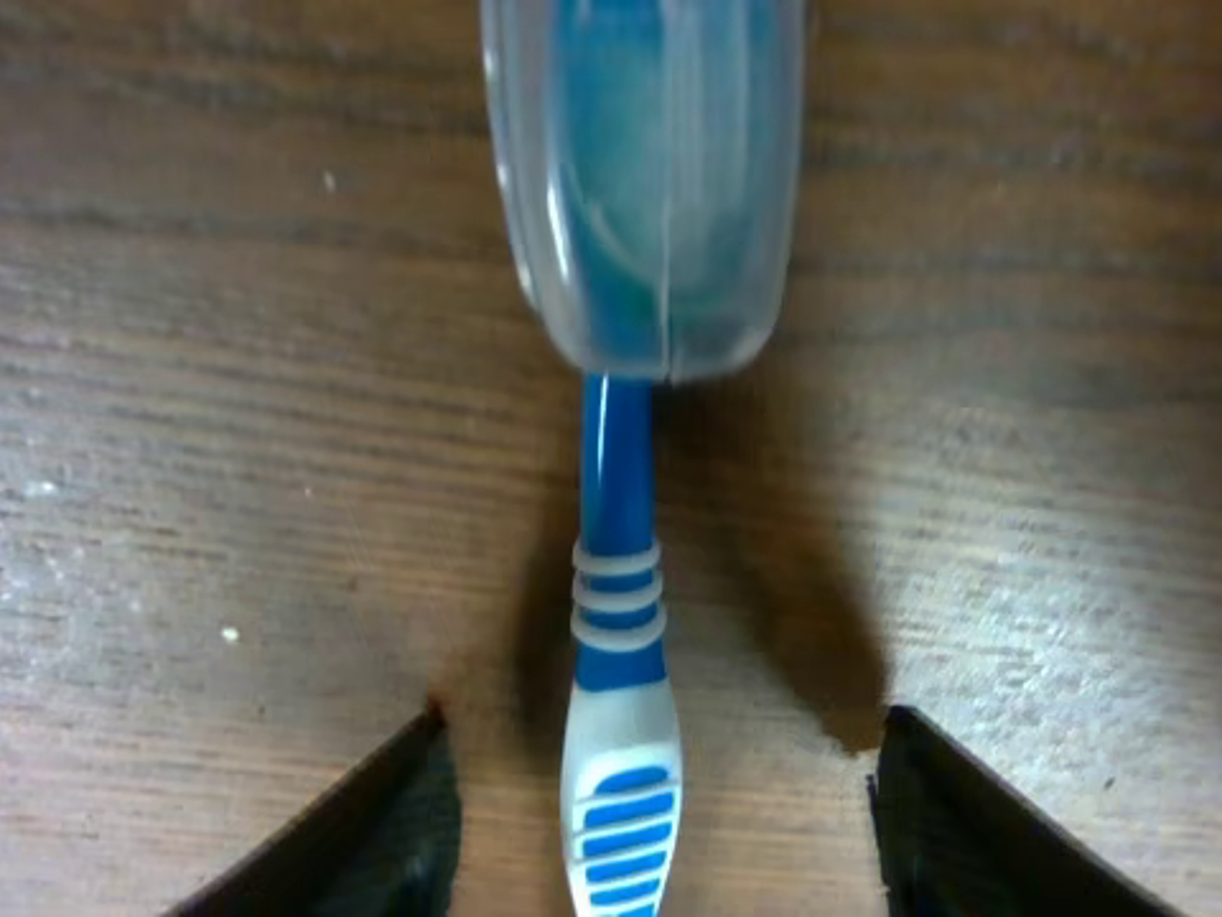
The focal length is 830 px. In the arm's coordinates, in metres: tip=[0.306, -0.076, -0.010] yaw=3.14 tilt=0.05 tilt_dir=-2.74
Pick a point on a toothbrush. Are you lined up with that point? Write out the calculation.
Toothbrush: at (625, 752)
Spot straight below the gripper: (667, 753)
Error right in the image ≈ -0.005 m
Error up in the image ≈ 0.009 m
Image right, in the arm's axes = (cos(yaw), sin(yaw)) = (cos(3.14), sin(3.14)) = (-1.000, 0.002)
Image up, in the arm's axes = (-sin(yaw), cos(yaw)) = (-0.002, -1.000)
Move = error right × image right + error up × image up = -0.005 × (-1.000, 0.002) + 0.009 × (-0.002, -1.000) = (0.005, -0.009) m
New position = tip + move = (0.306, -0.076) + (0.005, -0.009) = (0.311, -0.085) m
Distance to move = √(0.005² + (-0.009)²) = 0.010 m
Lined up (within 0.02 m)? 0.010 < 0.02, so yes
